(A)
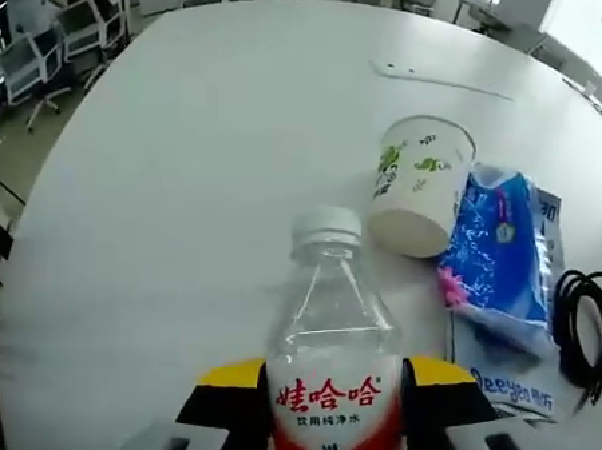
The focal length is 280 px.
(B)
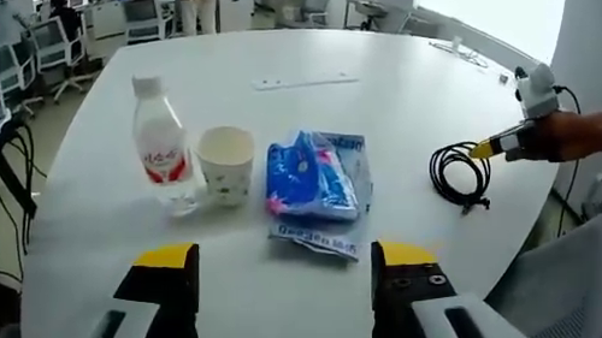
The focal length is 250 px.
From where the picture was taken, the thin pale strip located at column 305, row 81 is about 62.3 cm away.
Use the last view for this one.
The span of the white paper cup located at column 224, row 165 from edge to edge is 5.6 cm.
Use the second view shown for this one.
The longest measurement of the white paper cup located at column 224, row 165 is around 9.5 cm.
